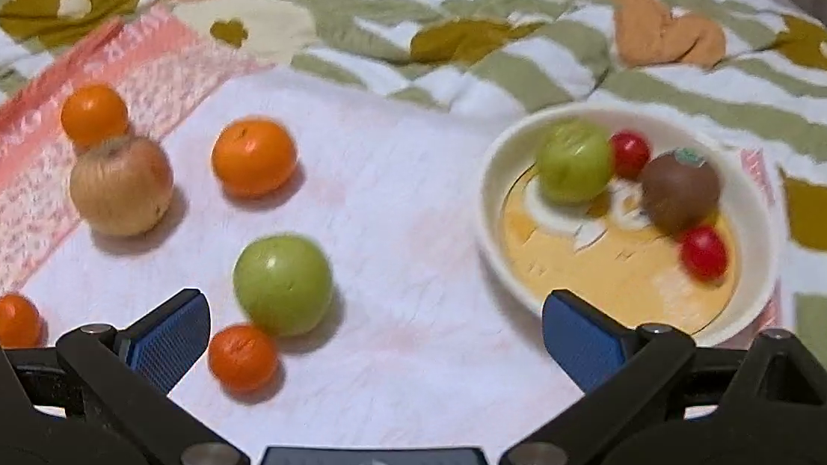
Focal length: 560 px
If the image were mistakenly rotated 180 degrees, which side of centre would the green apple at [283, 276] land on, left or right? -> right
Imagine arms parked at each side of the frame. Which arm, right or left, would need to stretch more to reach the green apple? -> right
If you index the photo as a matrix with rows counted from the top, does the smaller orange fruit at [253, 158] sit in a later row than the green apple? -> no
